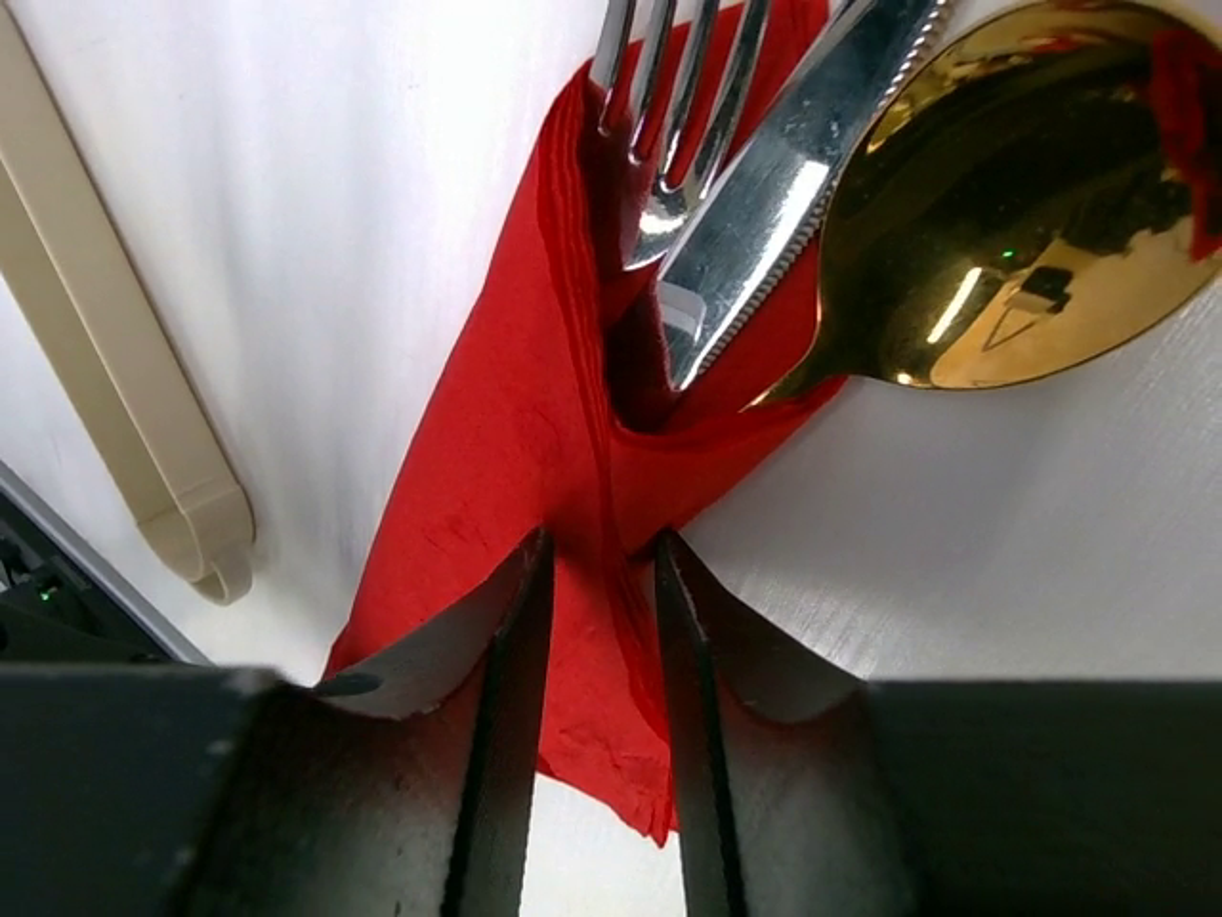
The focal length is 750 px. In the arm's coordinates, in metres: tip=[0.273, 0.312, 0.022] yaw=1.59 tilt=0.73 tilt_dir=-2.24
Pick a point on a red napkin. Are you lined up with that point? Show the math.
Red napkin: pixel (520, 447)
Where the gripper would land, going straight down: (599, 548)
Error right in the picture: about -0.014 m
Error up in the picture: about 0.020 m
Picture right, in the arm's axes = (cos(yaw), sin(yaw)) = (cos(1.59), sin(1.59)) = (-0.019, 1.000)
Picture up, in the arm's axes = (-sin(yaw), cos(yaw)) = (-1.000, -0.019)
Move = error right * picture right + error up * picture up = -0.014 * (-0.019, 1.000) + 0.020 * (-1.000, -0.019) = (-0.020, -0.014) m
New position = tip + move = (0.273, 0.312) + (-0.020, -0.014) = (0.253, 0.298) m
Distance to move = sqrt((-0.020)^2 + (-0.014)^2) = 0.024 m
Lined up (within 0.02 m)? 0.024 >= 0.02, so no
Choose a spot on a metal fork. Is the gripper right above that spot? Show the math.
Metal fork: pixel (659, 201)
Where the gripper would land, going straight down: (599, 548)
Error right in the picture: about 0.013 m
Error up in the picture: about 0.067 m
Picture right, in the arm's axes = (cos(yaw), sin(yaw)) = (cos(1.59), sin(1.59)) = (-0.019, 1.000)
Picture up, in the arm's axes = (-sin(yaw), cos(yaw)) = (-1.000, -0.019)
Move = error right * picture right + error up * picture up = 0.013 * (-0.019, 1.000) + 0.067 * (-1.000, -0.019) = (-0.067, 0.012) m
New position = tip + move = (0.273, 0.312) + (-0.067, 0.012) = (0.206, 0.324) m
Distance to move = sqrt((-0.067)^2 + 0.012^2) = 0.068 m
Lined up (within 0.02 m)? 0.068 >= 0.02, so no
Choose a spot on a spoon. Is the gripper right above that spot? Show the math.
Spoon: pixel (1016, 228)
Where the gripper would land, going straight down: (599, 548)
Error right in the picture: about 0.062 m
Error up in the picture: about 0.068 m
Picture right, in the arm's axes = (cos(yaw), sin(yaw)) = (cos(1.59), sin(1.59)) = (-0.019, 1.000)
Picture up, in the arm's axes = (-sin(yaw), cos(yaw)) = (-1.000, -0.019)
Move = error right * picture right + error up * picture up = 0.062 * (-0.019, 1.000) + 0.068 * (-1.000, -0.019) = (-0.069, 0.061) m
New position = tip + move = (0.273, 0.312) + (-0.069, 0.061) = (0.204, 0.373) m
Distance to move = sqrt((-0.069)^2 + 0.061^2) = 0.092 m
Lined up (within 0.02 m)? 0.092 >= 0.02, so no
